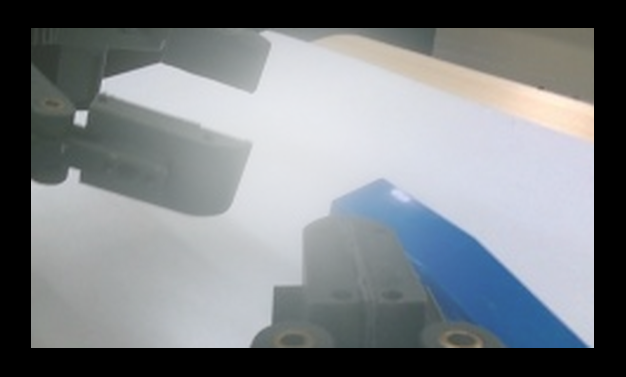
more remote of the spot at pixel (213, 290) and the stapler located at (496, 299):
the spot at pixel (213, 290)
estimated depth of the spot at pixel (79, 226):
25.8 centimeters
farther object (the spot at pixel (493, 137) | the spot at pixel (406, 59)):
the spot at pixel (406, 59)
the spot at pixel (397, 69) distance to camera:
47.7 centimeters
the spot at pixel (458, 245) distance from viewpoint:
14.5 centimeters
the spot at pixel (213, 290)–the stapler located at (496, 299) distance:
12.2 centimeters
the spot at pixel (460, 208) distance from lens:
25.7 centimeters
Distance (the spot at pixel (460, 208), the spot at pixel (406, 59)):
27.4 centimeters
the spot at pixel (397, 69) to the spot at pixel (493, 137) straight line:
18.0 centimeters
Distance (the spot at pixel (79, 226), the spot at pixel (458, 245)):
19.7 centimeters
